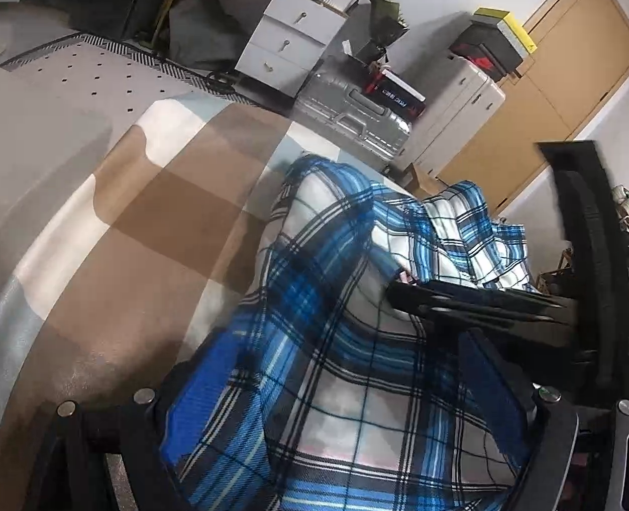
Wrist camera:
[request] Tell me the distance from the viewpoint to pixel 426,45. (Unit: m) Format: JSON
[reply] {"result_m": 1.322}
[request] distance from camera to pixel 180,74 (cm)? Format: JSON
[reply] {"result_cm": 112.7}
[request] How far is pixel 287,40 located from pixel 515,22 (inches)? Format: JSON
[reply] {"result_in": 41.8}
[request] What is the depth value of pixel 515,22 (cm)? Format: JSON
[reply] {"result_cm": 88.7}
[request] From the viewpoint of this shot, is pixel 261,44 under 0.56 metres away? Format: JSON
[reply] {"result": false}
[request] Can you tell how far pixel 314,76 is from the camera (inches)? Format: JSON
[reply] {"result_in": 43.4}
